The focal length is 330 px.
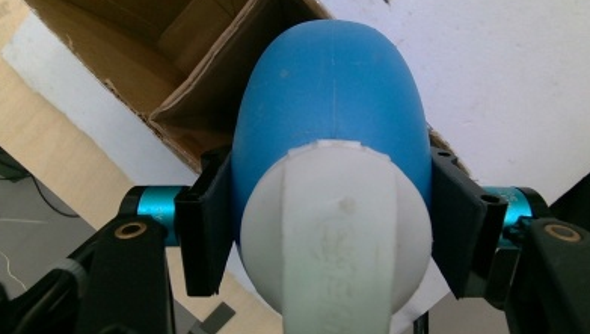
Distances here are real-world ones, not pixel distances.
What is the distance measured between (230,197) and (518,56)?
327mm

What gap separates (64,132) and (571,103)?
1.697 ft

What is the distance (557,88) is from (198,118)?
12.83 inches

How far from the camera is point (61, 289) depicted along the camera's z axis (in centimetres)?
6.4

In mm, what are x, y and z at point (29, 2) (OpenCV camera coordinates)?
(-128, -79, 156)

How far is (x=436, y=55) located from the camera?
0.304 m

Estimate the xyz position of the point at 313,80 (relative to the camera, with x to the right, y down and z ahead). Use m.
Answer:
(0.005, -0.022, 0.084)

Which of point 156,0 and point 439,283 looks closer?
point 156,0

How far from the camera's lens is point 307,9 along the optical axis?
0.514ft

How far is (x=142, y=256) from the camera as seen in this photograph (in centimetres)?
6.2

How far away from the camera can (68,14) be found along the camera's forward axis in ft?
0.606

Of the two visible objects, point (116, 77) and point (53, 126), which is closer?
point (116, 77)

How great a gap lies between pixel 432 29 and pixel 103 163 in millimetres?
365

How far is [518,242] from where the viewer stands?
0.245ft

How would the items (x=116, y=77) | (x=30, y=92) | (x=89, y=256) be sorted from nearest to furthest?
1. (x=89, y=256)
2. (x=116, y=77)
3. (x=30, y=92)

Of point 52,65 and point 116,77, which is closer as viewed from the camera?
point 116,77

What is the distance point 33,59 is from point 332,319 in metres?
0.404

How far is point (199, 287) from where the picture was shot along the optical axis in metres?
0.082

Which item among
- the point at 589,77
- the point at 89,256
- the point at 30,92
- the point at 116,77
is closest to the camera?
the point at 89,256

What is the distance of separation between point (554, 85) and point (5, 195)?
1.444m

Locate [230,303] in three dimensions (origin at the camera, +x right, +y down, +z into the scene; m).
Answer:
(-0.075, 0.157, 0.379)

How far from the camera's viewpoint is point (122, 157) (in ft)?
1.118

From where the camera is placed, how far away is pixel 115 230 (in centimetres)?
6.9
